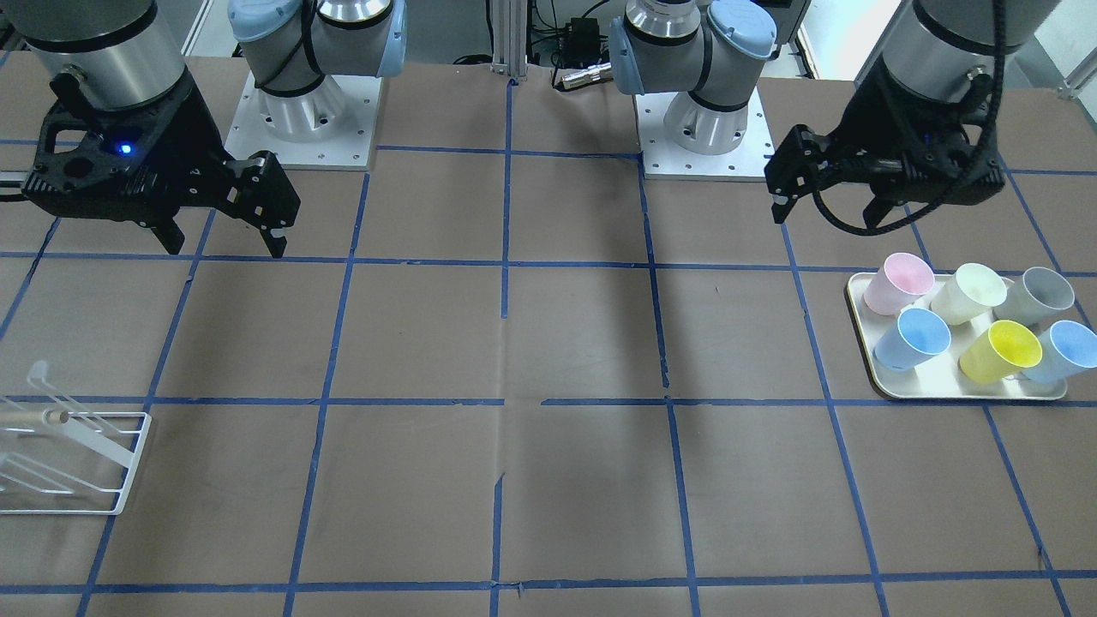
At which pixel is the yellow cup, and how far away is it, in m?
(1006, 349), 0.885 m
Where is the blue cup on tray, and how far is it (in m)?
(1071, 343), 0.883 m
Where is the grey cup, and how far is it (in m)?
(1035, 297), 0.914 m
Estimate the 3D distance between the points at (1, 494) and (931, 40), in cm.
108.0
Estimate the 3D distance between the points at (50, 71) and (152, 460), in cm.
59.7
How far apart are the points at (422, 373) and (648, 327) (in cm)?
34.8
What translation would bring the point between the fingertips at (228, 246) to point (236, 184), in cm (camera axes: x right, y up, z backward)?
4.7, 3.9, 7.6
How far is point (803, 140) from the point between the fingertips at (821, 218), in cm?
12.0
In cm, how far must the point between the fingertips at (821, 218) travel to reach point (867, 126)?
13.7
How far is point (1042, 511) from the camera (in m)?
0.809
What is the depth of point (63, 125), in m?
0.375
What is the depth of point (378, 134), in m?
1.093
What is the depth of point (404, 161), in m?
1.069
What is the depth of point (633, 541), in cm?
76.8
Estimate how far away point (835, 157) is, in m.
0.489
